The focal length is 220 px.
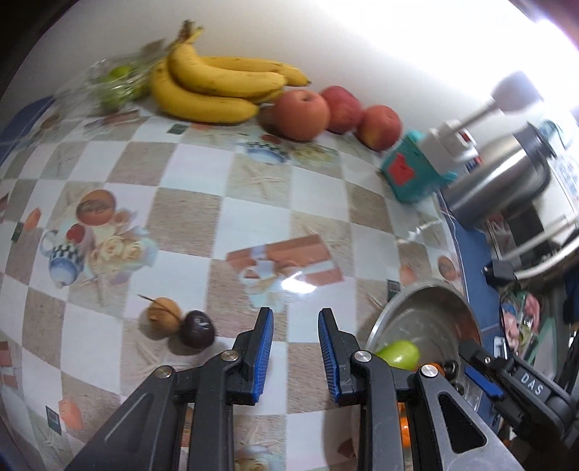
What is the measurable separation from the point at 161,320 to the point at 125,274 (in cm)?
5.8

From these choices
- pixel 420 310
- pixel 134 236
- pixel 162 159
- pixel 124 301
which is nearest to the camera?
pixel 124 301

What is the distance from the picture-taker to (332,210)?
231 mm

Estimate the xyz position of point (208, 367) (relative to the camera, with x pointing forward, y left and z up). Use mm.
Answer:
(65, 29, -39)

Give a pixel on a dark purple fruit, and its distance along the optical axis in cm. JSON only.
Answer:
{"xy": [197, 329], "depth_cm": 13.2}

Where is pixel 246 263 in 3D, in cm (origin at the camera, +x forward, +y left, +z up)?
(18.0, 3.8, -0.7)

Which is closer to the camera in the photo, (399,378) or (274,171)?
(399,378)

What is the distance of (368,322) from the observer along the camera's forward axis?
197mm

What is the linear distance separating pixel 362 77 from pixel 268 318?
395 mm

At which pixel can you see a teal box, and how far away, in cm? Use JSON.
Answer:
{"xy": [413, 174], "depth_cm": 25.0}

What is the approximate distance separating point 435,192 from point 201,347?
437mm

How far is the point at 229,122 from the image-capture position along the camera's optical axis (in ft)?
0.752

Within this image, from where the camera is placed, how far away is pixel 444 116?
0.314 metres

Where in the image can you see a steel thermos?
(499, 185)

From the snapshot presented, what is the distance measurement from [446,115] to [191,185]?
0.487 m

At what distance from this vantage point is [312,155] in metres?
0.258

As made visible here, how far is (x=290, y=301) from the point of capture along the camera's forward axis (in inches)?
7.10

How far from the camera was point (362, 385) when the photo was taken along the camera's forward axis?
65mm

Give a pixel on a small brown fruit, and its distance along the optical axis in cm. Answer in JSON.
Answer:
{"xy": [164, 313], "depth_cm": 12.5}

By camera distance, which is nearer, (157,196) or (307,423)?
(307,423)

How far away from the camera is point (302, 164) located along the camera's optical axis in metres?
0.244

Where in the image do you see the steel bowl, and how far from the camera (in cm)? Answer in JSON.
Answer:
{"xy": [409, 301], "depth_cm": 19.9}
